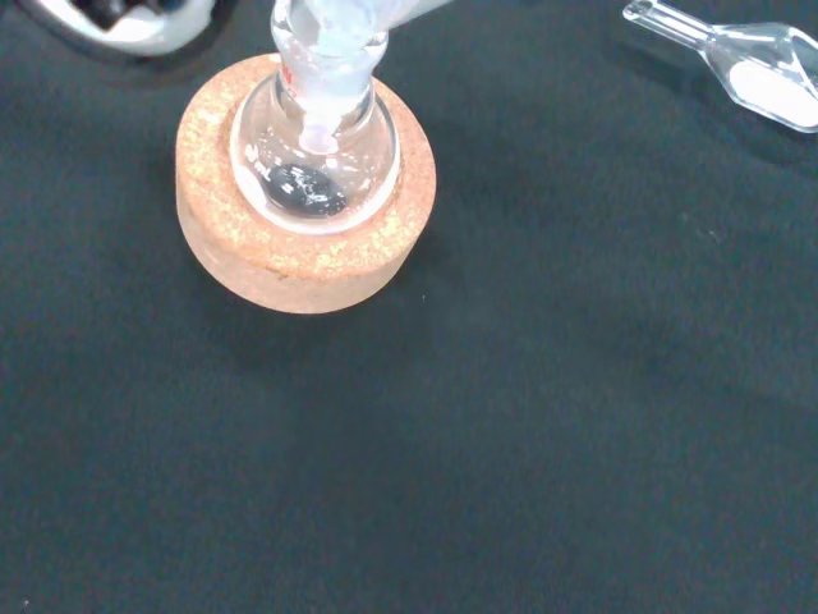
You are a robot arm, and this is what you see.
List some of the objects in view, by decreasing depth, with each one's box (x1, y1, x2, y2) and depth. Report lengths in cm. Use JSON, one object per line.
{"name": "glass weighing funnel", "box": [622, 0, 818, 133], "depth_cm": 33.7}
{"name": "round cork ring", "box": [175, 54, 436, 313], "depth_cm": 22.3}
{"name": "glass weighing funnel", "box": [230, 0, 450, 234], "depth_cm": 21.4}

